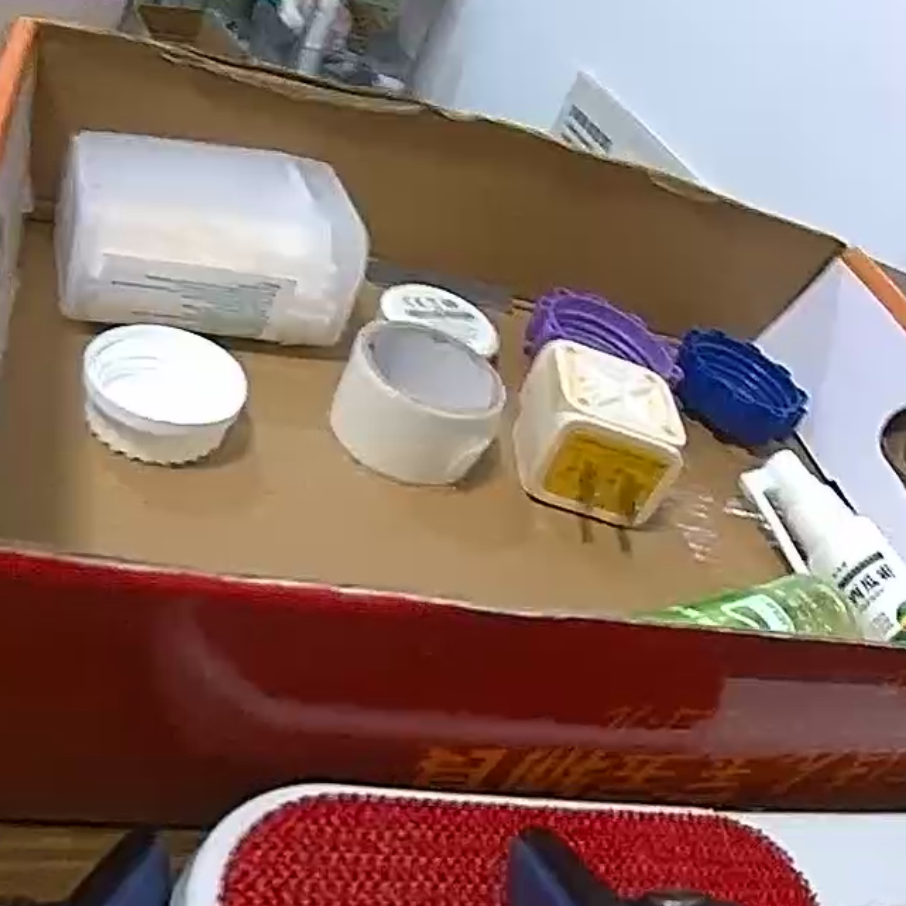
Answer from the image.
<question>How does the white round lid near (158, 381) compare with the red cardboard box near (120, 642) in distance from the camera? Answer closer or farther.</question>
<answer>Farther.</answer>
<question>With the gripper camera view in mind, would the white round lid be narrower than 7.4 cm? Reply YES or NO.</question>
<answer>YES.</answer>
<question>in the photo, does the red cardboard box near (120, 642) have to go down or up to get to the white round lid?</question>
<answer>Up.</answer>
